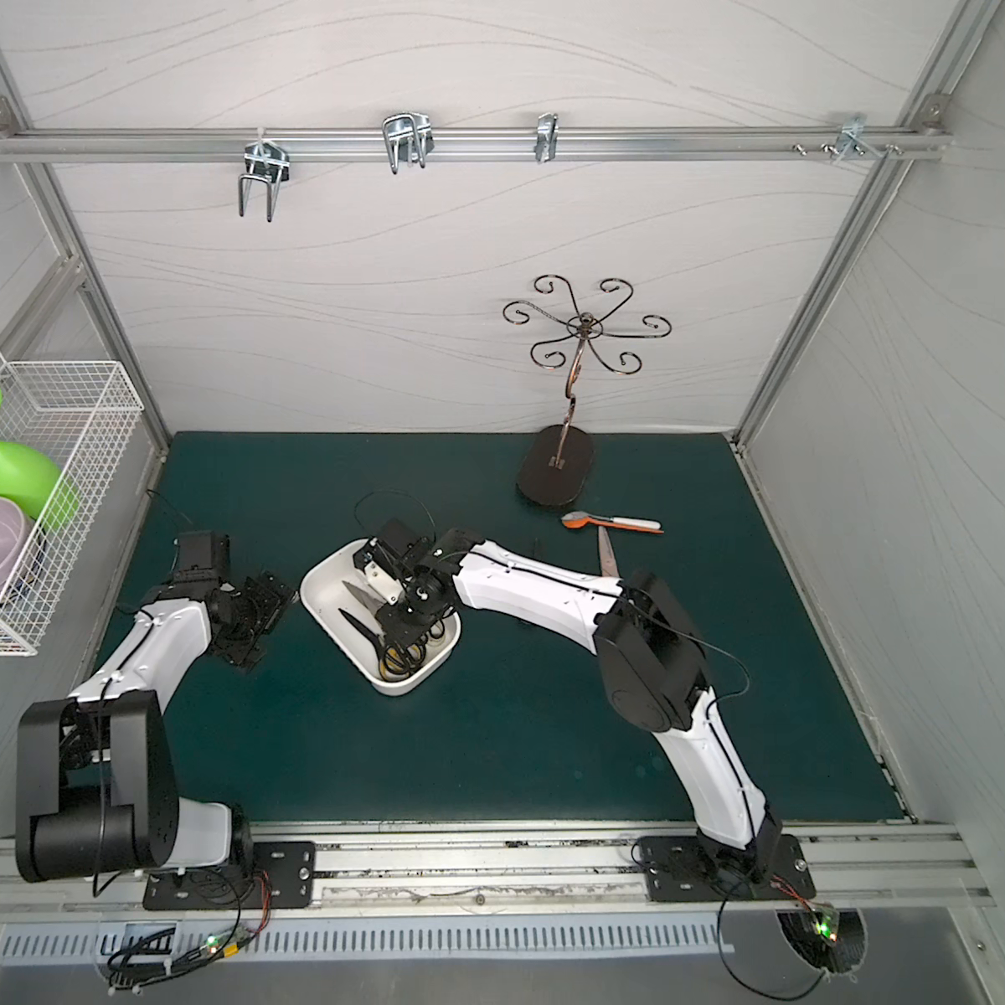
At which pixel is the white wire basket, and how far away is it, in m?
(9, 488), 0.647 m
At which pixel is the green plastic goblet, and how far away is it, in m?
(38, 484), 0.642 m
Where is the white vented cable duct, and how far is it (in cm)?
(54, 940), 71.6 cm
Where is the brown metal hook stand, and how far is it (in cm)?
(545, 476), 117.1 cm
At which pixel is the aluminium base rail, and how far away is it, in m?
(364, 873), 0.767 m
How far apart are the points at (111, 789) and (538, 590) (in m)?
0.395
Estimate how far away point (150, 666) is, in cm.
51.3
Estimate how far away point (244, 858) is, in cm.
67.7
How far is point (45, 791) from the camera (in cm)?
43.2
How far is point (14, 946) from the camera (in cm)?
71.3
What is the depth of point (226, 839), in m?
0.647
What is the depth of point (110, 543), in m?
1.086
